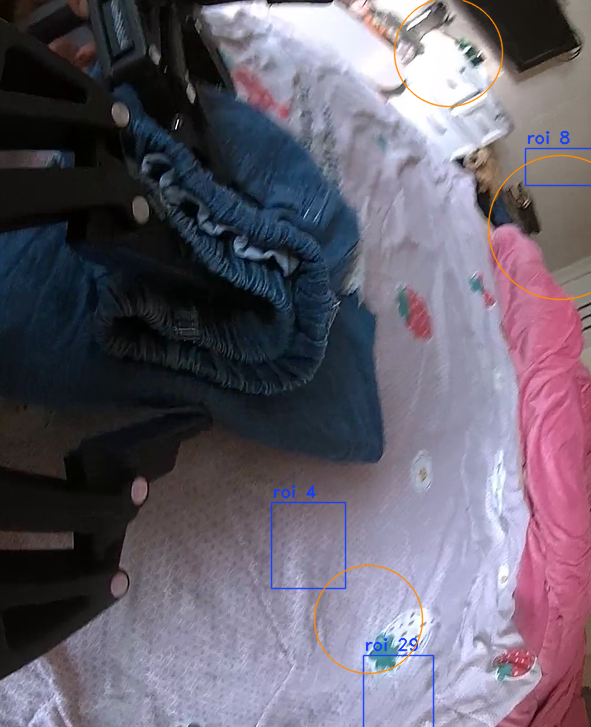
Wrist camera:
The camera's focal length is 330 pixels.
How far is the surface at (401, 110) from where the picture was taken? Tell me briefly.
About 1.084 m.
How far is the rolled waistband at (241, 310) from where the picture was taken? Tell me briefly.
Approximately 0.115 m.
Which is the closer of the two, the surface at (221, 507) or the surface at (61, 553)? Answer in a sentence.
The surface at (61, 553) is nearer the lens.
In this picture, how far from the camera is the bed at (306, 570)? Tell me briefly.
0.163 m, roughly.
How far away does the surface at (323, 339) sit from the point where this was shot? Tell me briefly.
Roughly 0.124 m.
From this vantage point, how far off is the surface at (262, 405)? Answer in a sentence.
It's 0.137 m away.
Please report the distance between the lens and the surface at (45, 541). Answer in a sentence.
I'd estimate 0.084 m.
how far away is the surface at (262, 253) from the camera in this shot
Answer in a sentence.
It's about 0.110 m away.
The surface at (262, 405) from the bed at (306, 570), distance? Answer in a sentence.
They're about 0.106 m apart.
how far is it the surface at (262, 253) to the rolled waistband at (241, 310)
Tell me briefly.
Straight line: 0.021 m.
